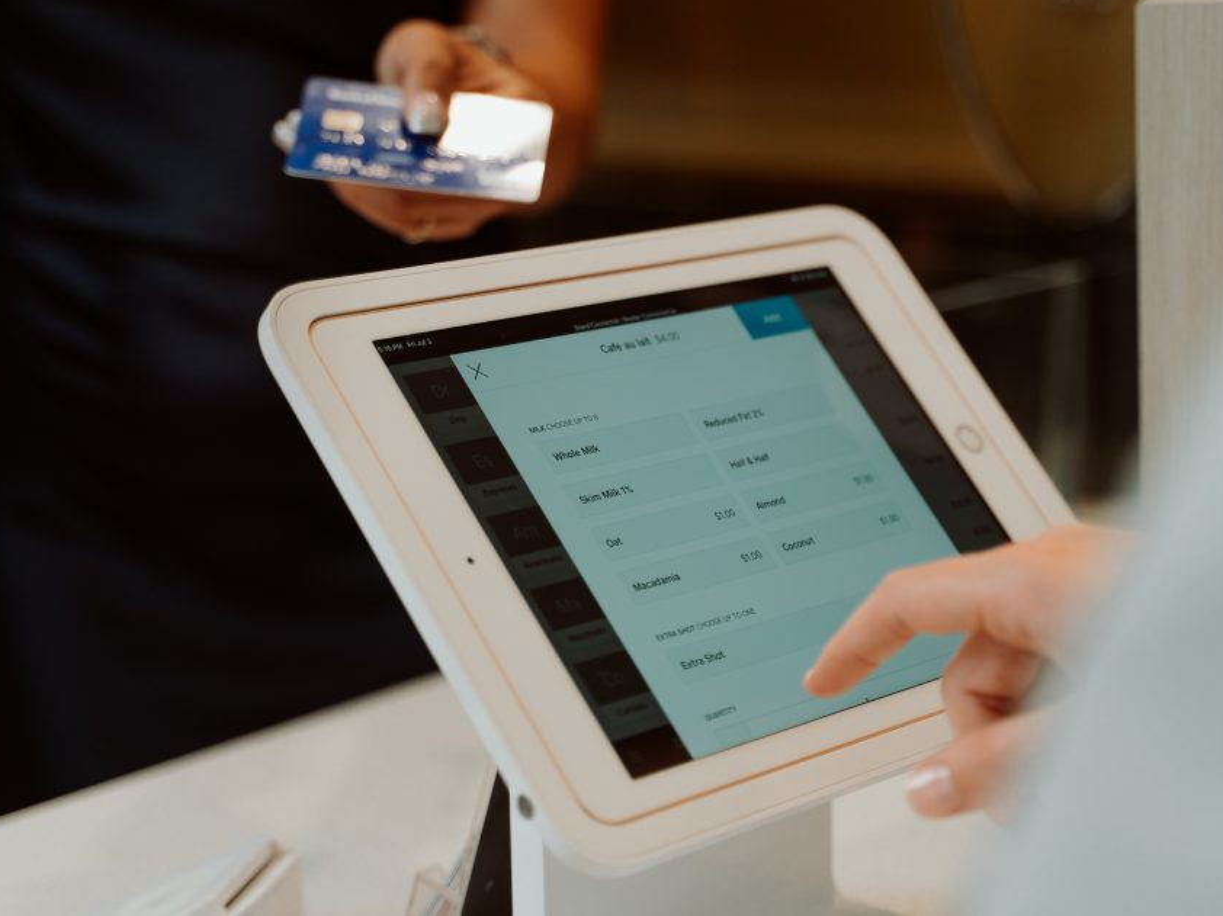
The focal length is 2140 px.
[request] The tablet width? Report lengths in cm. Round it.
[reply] 21cm
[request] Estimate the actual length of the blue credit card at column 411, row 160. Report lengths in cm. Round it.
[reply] 9cm
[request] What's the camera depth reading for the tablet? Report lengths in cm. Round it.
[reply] 62cm
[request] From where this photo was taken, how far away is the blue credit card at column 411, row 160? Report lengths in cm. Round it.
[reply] 79cm
